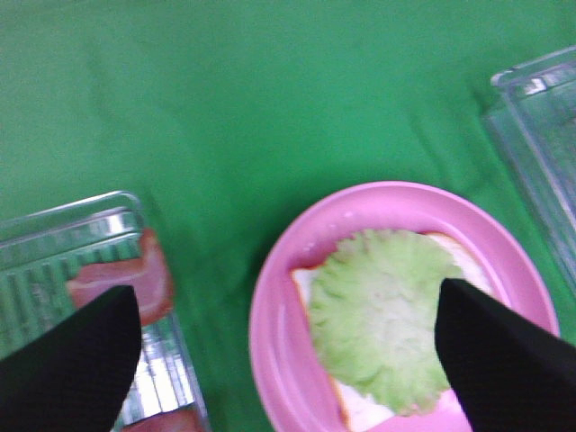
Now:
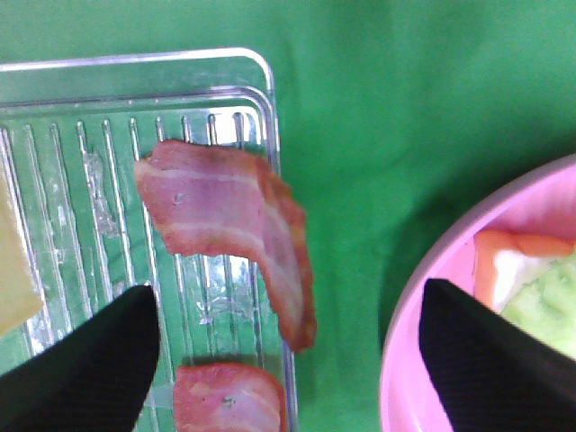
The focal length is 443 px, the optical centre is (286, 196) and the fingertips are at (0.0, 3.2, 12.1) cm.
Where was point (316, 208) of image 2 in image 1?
[191, 285]
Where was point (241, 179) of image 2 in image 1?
[138, 275]
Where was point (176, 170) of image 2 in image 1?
[95, 281]
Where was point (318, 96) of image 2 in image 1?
[174, 218]
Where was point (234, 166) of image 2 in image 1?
[132, 268]
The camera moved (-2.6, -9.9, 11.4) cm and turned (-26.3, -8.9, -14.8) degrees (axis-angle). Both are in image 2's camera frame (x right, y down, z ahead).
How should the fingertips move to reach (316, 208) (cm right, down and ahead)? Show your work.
Same point in image 1: (191, 285)
Lens distortion: small
With the camera's turn undone = (191, 285) rotated by (26.3, 8.9, 14.8) degrees = (267, 61)
Disparity in y = 61 − 208 = -147 px
Pixels from centre = 61 − 196 = -135 px
Depth = (focal length × move down − pixels from centre × move ahead) ÷ disparity = (443 × (-9.9) − (-135) × 11.4) ÷ (-147) = (-4385.7 − (-1539)) ÷ (-147) = -2846.7 ÷ (-147) = 19.4 cm
Right of the camera = (x − centre x) × depth ÷ focal length = (316 − 286) × 19.4 ÷ 443 = 1.3 cm
Down from the camera = (y − centre y) × depth ÷ focal length = (208 − 196) × 19.4 ÷ 443 = 0.5 cm
From the fingertips = (right, down, depth) − fingertips = (1.3, 0.5, 19.4) − (0.0, 3.2, 12.1) = (1.3, -2.7, 7.3) cm
Would closing now pinch that exact spot? no
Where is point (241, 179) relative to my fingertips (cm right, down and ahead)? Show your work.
Same point in image 1: (138, 275)
Lens distortion: small
With the camera's turn undone = (138, 275) rotated by (26.3, 8.9, 14.8) degrees = (219, 38)
Disparity in y = 38 − 179 = -141 px
Pixels from centre = 38 − 196 = -158 px
Depth = (focal length × move down − pixels from centre × move ahead) ÷ disparity = (443 × (-9.9) − (-158) × 11.4) ÷ (-141) = (-4385.7 − (-1801.2)) ÷ (-141) = -2584.5 ÷ (-141) = 18.3 cm
Right of the camera = (x − centre x) × depth ÷ focal length = (241 − 286) × 18.3 ÷ 443 = -1.9 cm
Down from the camera = (y − centre y) × depth ÷ focal length = (179 − 196) × 18.3 ÷ 443 = -0.7 cm
From the fingertips = (right, down, depth) − fingertips = (-1.9, -0.7, 18.3) − (0.0, 3.2, 12.1) = (-1.9, -3.9, 6.2) cm
Would closing now pinch that exact spot? no
